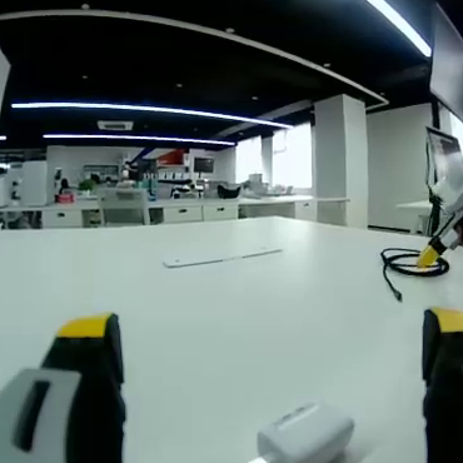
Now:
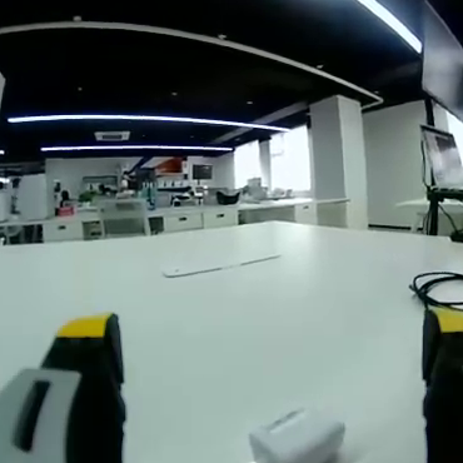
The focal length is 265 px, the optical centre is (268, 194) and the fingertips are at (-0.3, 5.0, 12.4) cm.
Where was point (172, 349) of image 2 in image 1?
[172, 342]
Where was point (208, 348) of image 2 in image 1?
[209, 341]
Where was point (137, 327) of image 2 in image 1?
[137, 322]
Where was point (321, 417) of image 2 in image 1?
[330, 413]
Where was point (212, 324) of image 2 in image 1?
[213, 317]
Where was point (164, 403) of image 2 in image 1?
[164, 399]
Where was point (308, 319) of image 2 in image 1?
[310, 315]
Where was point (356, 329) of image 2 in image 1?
[357, 327]
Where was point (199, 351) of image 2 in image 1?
[200, 344]
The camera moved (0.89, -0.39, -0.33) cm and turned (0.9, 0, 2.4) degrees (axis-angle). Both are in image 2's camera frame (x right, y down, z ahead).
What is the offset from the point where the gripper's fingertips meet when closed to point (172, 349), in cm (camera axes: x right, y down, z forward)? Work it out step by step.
In image 1: (172, 342)
Lens distortion: too large to triangulate
Depth by eye ≈ 24.3 cm
Right of the camera ≈ -10.8 cm
Down from the camera ≈ 17.3 cm
From the fingertips = (right, down, depth) - fingertips = (-10.8, 17.3, 24.3) - (-0.3, 5.0, 12.4) = (-10.5, 12.3, 11.9) cm
If I closed now, would that point be between the fingertips? no
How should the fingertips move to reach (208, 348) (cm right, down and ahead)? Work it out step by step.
In image 1: (209, 341)
Lens distortion: too large to triangulate
Depth by eye ≈ 25.2 cm
Right of the camera ≈ -6.7 cm
Down from the camera ≈ 17.1 cm
From the fingertips = (right, down, depth) - fingertips = (-6.7, 17.1, 25.2) - (-0.3, 5.0, 12.4) = (-6.4, 12.1, 12.8) cm
If I closed now, would that point be between the fingertips? no
